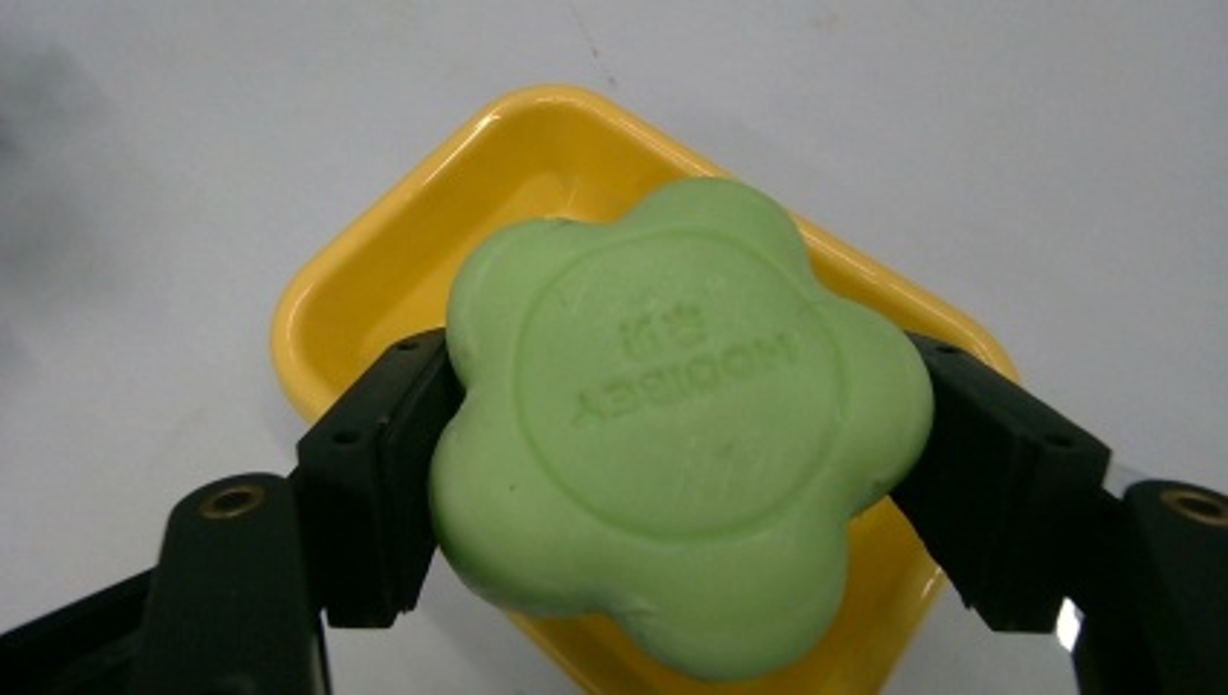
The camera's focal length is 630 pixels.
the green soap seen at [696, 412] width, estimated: 5.4 cm
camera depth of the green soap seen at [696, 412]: 6.6 cm
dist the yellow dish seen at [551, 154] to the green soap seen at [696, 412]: 10.6 cm
